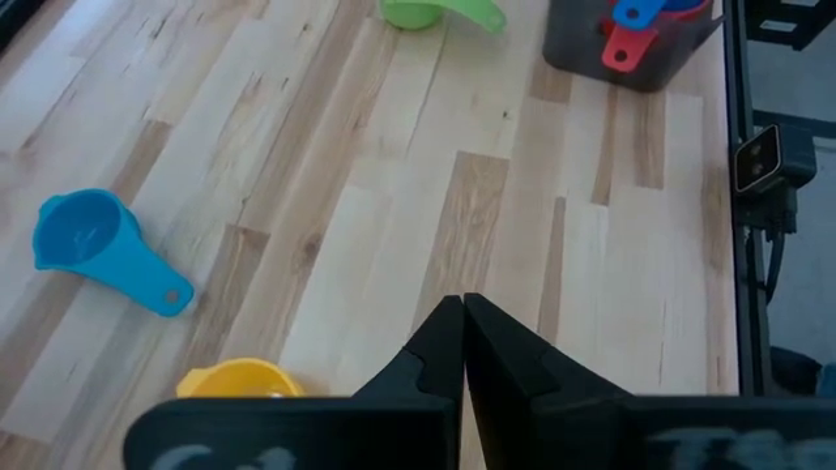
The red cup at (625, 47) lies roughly 35.1 cm from the fingertips.
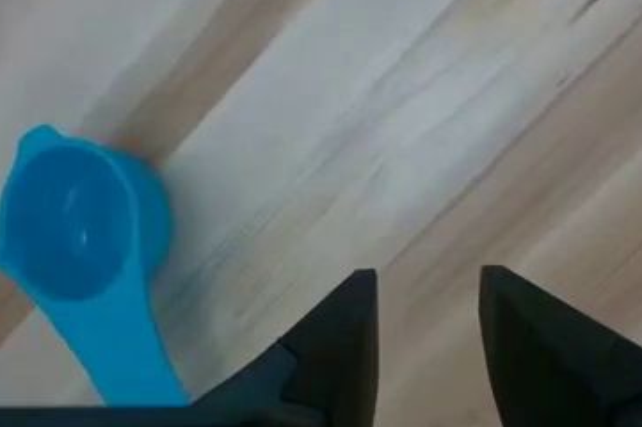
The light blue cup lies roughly 20.3 cm from the fingertips.
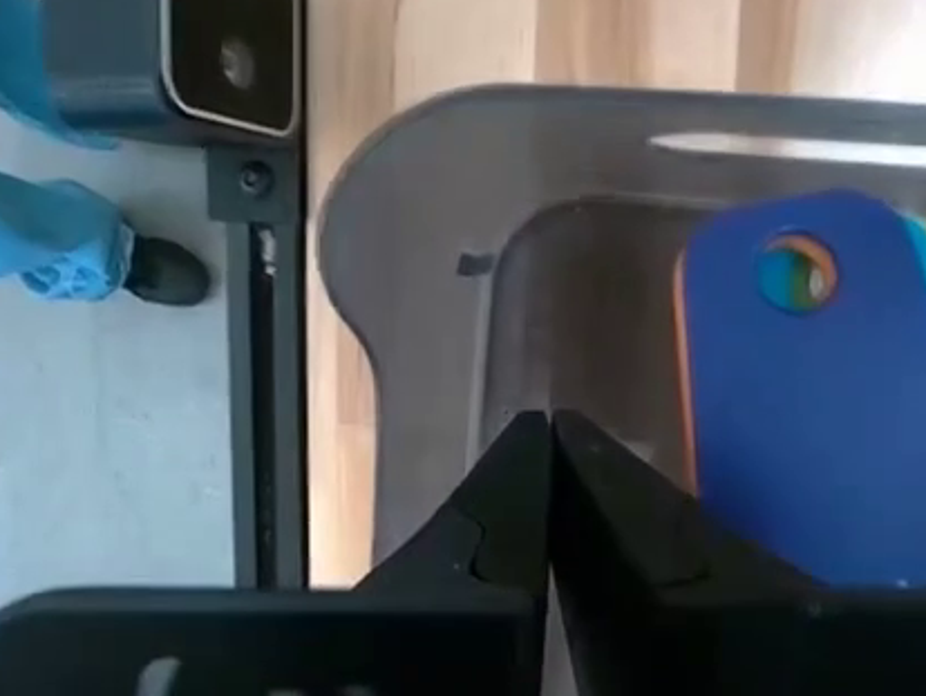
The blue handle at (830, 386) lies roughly 4.0 cm from the fingertips.
